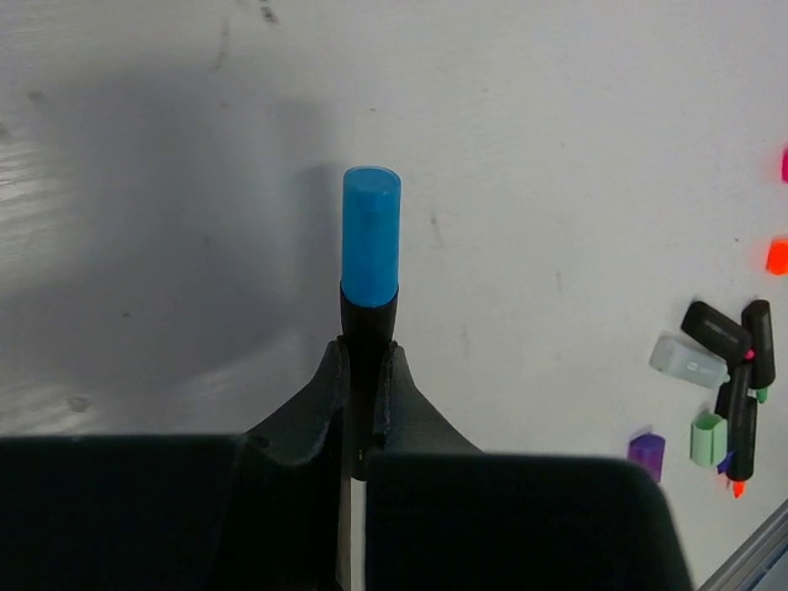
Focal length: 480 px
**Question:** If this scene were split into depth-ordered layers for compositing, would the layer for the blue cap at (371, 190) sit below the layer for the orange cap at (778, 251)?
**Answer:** no

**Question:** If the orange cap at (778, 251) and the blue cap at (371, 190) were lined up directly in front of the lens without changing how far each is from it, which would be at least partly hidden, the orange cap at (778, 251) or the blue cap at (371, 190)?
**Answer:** the orange cap

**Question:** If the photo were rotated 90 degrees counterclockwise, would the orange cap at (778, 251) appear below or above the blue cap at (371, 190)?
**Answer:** above

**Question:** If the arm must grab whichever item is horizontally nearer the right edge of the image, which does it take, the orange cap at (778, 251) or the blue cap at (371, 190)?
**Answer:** the orange cap

